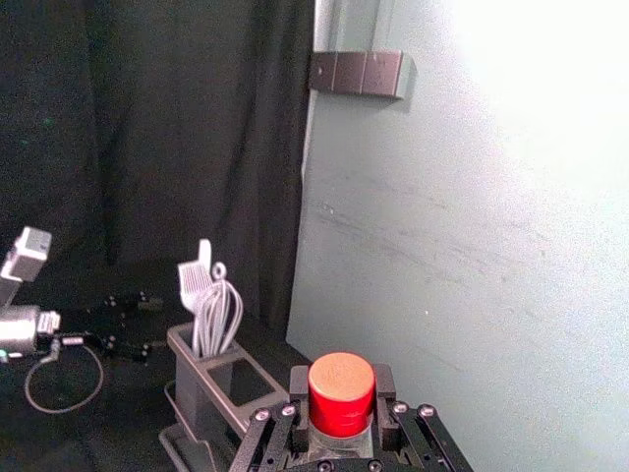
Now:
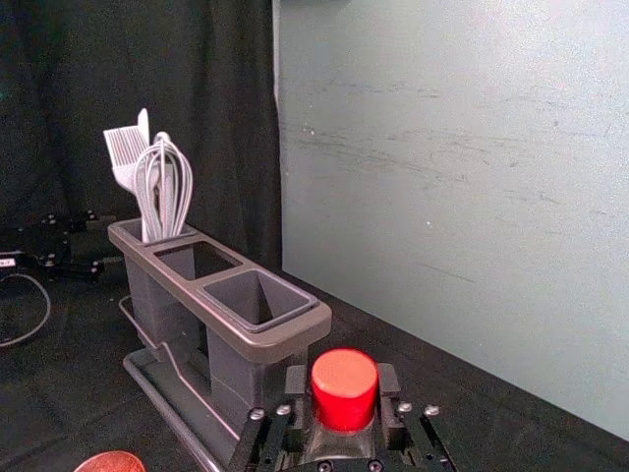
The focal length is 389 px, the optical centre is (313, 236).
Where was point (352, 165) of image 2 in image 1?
[363, 247]
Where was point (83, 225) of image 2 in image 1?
[135, 306]
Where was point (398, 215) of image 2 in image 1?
[400, 300]
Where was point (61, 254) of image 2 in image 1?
[119, 336]
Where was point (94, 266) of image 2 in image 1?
[145, 350]
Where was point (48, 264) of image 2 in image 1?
[109, 345]
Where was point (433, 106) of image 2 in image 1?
[441, 214]
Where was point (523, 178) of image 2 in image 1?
[511, 292]
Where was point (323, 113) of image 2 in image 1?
[343, 197]
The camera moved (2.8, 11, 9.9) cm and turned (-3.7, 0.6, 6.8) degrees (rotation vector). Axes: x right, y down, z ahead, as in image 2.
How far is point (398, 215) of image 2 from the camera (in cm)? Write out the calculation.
In image 1: (400, 300)
Lens distortion: small
Corrected for the turn = (400, 300) rotated by (3.7, -0.6, -6.8) degrees = (401, 264)
Shift in y = 264 - 215 = 49 px
Pixels from centre = 264 - 236 = 28 px
Depth = (focal length * move down - pixels from centre * move ahead) / shift = (389 * 11 - 28 * 9.9) / 49 = (4279 - 277.2) / 49 = 4001.8 / 49 = 81.7 cm
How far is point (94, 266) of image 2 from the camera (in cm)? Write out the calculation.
In image 1: (145, 350)
Lens distortion: small
Corrected for the turn = (145, 350) rotated by (3.7, -0.6, -6.8) degrees = (156, 343)
Shift in y = 343 - 266 = 77 px
Pixels from centre = 343 - 236 = 107 px
Depth = (focal length * move down - pixels from centre * move ahead) / shift = (389 * 11 - 107 * 9.9) / 77 = (4279 - 1059.3) / 77 = 3219.7 / 77 = 41.8 cm
